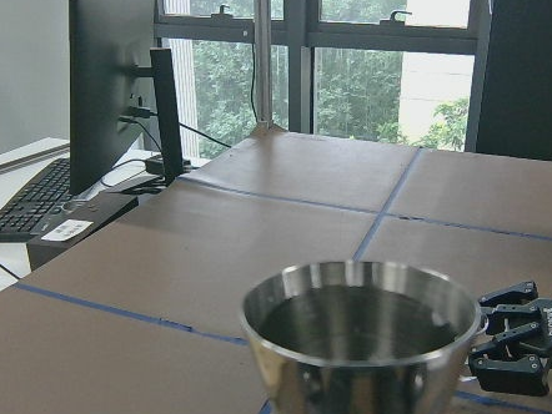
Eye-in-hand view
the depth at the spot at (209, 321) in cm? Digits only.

70

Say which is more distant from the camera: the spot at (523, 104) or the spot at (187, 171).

spot at (523, 104)

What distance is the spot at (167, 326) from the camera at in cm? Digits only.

69

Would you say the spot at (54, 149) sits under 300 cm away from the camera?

Yes

